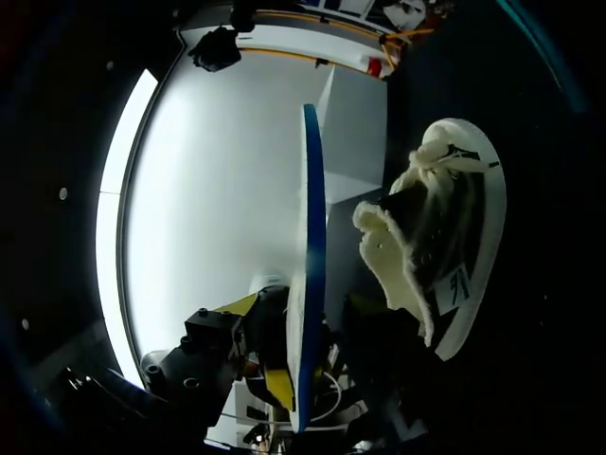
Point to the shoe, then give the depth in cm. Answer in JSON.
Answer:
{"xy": [445, 246], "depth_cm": 11.4}

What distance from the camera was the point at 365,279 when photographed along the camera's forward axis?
0.374 m

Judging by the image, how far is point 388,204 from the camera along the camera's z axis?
0.421ft

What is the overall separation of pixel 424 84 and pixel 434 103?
0.195 feet

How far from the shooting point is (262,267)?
1594mm

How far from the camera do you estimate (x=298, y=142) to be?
1567 mm

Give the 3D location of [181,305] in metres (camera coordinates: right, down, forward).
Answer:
(-1.139, 0.746, 1.497)

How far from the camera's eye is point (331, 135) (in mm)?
357

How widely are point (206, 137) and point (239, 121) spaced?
1.027 feet

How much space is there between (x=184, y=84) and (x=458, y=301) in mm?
2400

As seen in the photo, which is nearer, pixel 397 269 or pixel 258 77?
pixel 397 269

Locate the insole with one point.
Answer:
[311,284]

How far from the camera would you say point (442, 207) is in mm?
117

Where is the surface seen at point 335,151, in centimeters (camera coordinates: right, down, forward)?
(6.0, -14.0, 35.8)

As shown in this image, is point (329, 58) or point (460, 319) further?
point (329, 58)

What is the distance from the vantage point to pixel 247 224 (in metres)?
1.561

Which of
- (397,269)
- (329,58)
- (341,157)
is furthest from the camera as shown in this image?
(329,58)

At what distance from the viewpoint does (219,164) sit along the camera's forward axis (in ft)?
4.925

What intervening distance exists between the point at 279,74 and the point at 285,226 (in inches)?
56.67
